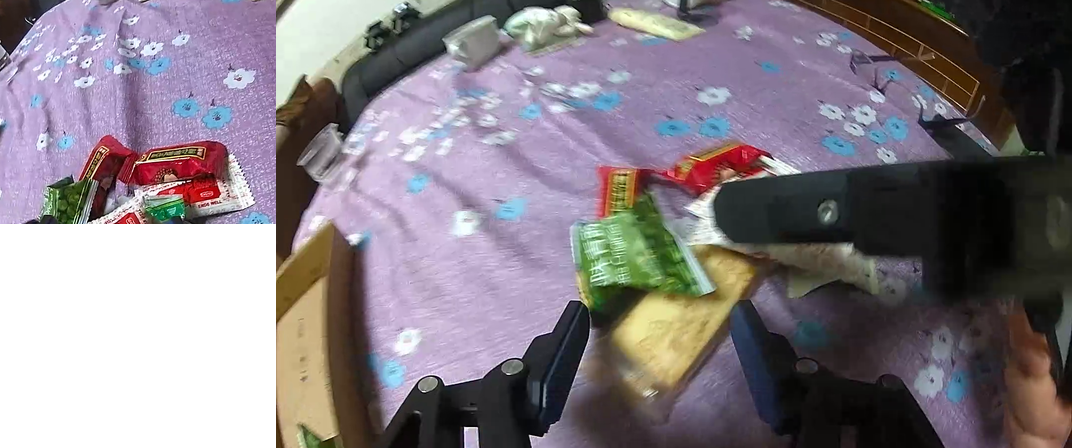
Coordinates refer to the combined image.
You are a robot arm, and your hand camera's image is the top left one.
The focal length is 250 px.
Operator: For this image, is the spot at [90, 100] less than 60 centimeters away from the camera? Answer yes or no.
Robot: Yes
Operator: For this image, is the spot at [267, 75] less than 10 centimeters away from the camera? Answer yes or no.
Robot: No
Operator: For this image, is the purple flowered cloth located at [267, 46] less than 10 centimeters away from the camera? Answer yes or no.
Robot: No
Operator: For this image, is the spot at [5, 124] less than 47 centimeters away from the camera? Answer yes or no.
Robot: Yes
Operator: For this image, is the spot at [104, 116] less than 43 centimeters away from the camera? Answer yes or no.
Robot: Yes
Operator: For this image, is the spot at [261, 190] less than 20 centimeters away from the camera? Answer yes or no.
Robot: Yes
